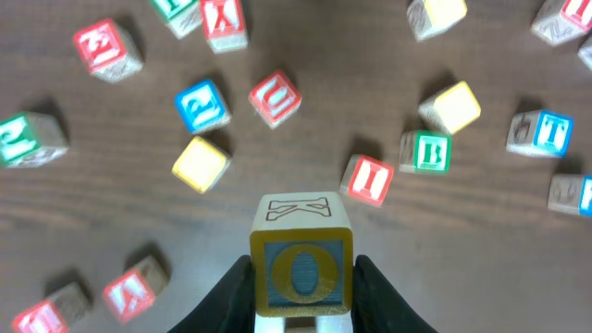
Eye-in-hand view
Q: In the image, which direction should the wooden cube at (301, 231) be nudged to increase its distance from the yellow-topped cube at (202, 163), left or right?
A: right
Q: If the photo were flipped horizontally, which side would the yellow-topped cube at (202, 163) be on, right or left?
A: right
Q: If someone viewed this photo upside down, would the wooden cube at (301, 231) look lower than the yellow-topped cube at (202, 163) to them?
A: no
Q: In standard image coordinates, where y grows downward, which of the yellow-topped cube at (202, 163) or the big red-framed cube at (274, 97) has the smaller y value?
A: the big red-framed cube
